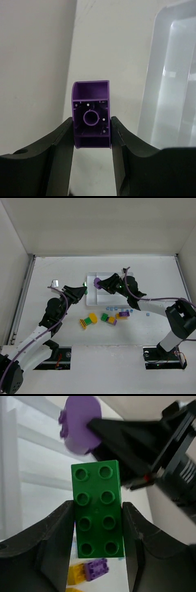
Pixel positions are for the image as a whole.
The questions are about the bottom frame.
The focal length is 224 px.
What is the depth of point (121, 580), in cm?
53.3
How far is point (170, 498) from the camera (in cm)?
28.6
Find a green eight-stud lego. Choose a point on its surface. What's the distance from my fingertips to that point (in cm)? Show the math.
Where the fingertips would meet: pixel (101, 506), depth ≈ 14.9 cm
Green eight-stud lego: pixel (97, 507), depth ≈ 14.5 cm
Forward = object depth - fingertip depth = 14.5 - 14.9 = -0.4 cm
Right of the fingertips ≈ -0.3 cm
Down from the fingertips ≈ 0.0 cm
Straight-line distance = √(forward² + right² + down²) = √((-0.4)² + (-0.3)² + 0.0²) = 0.5 cm
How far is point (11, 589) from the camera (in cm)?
5.7
